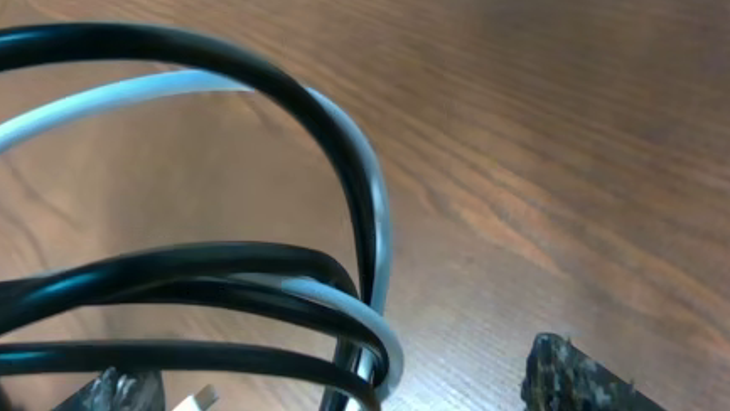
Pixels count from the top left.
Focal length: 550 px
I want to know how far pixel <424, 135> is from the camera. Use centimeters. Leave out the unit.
38.5
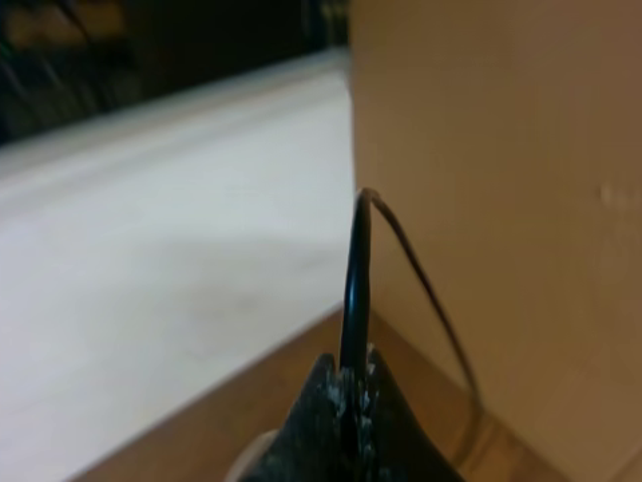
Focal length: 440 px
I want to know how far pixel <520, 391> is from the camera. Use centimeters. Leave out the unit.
51.2
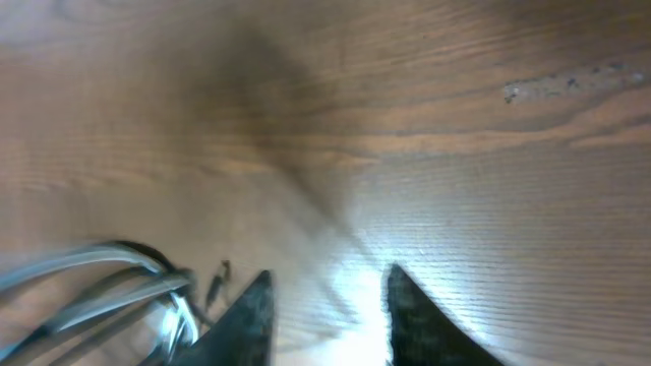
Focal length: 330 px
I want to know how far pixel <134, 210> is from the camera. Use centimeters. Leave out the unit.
42.7
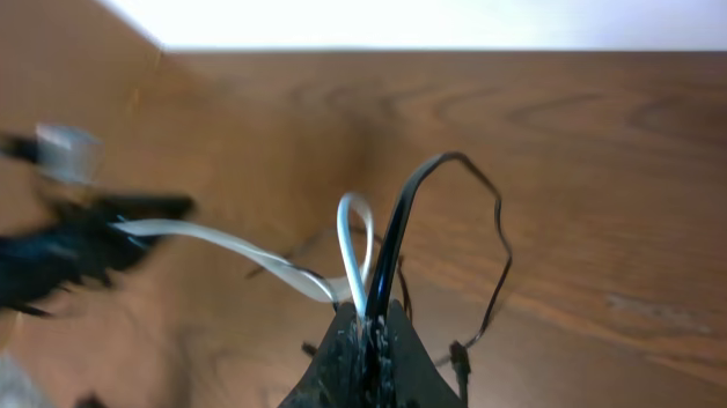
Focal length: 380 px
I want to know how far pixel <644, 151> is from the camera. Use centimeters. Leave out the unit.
42.3
